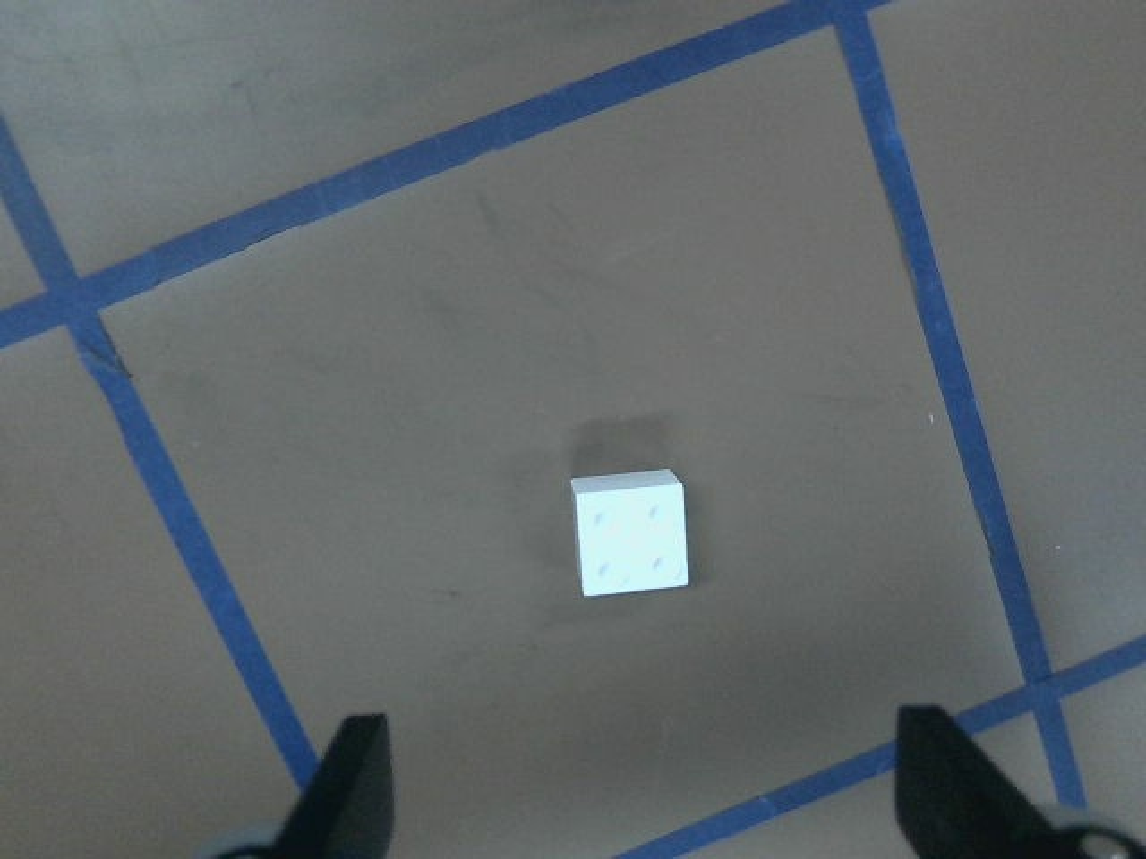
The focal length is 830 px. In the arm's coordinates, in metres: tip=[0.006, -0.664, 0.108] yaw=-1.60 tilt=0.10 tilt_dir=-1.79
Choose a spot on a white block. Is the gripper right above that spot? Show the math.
White block: at (631, 514)
Where the gripper would land: (588, 589)
Error right in the picture ≈ 0.012 m
Error up in the picture ≈ 0.022 m
Picture right, in the arm's axes = (cos(yaw), sin(yaw)) = (cos(-1.60), sin(-1.60)) = (-0.029, -1.000)
Picture up, in the arm's axes = (-sin(yaw), cos(yaw)) = (1.000, -0.029)
Move = error right * picture right + error up * picture up = 0.012 * (-0.029, -1.000) + 0.022 * (1.000, -0.029) = (0.022, -0.013) m
Goal = tip + move = (0.006, -0.664) + (0.022, -0.013) = (0.028, -0.677) m
Length of the move = sqrt(0.022^2 + (-0.013)^2) = 0.026 m
Lined up (within 0.02 m)? 0.026 >= 0.02, so no
